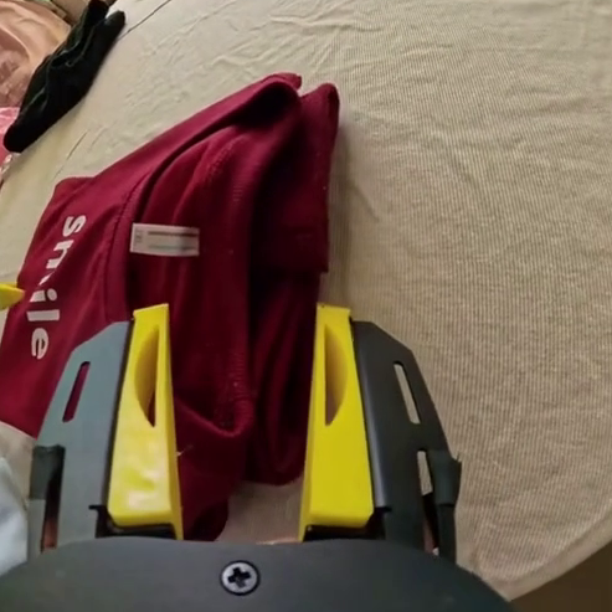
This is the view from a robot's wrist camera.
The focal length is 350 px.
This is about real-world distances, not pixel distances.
The distance of the point at (288, 206) from the point at (365, 266) is about 1.8 inches.
The distance of the point at (16, 237) from the point at (510, 492) is about 24.8 inches.
The distance of the point at (450, 194) from the point at (479, 50) is about 4.1 inches.
The distance between the lens and the point at (510, 492) is 4.4 inches.
In this image, the depth of the point at (16, 237) is roughly 16.1 inches.
The camera is separated from the point at (479, 50) by 6.4 inches.
The camera's distance to the point at (435, 80) comes out to 6.8 inches.
